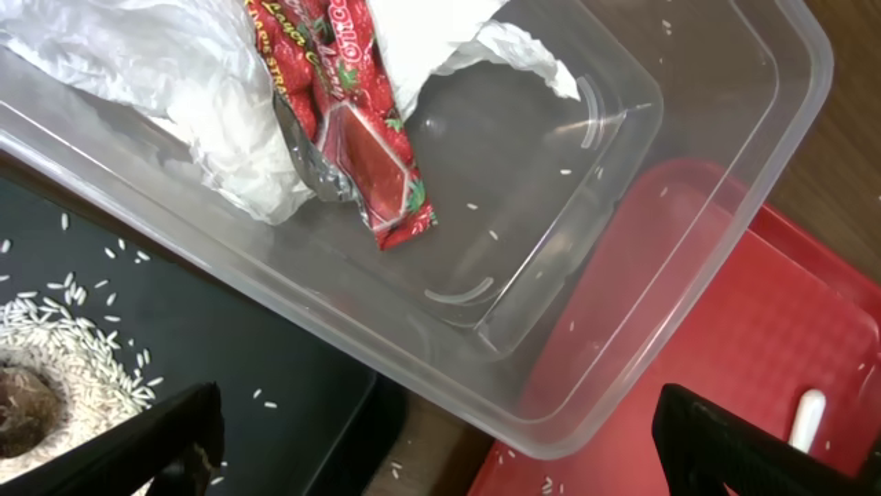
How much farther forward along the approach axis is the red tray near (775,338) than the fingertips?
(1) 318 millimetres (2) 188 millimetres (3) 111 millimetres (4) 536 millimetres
2
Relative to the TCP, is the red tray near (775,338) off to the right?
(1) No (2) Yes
2
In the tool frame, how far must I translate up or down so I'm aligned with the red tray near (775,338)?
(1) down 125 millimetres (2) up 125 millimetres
1
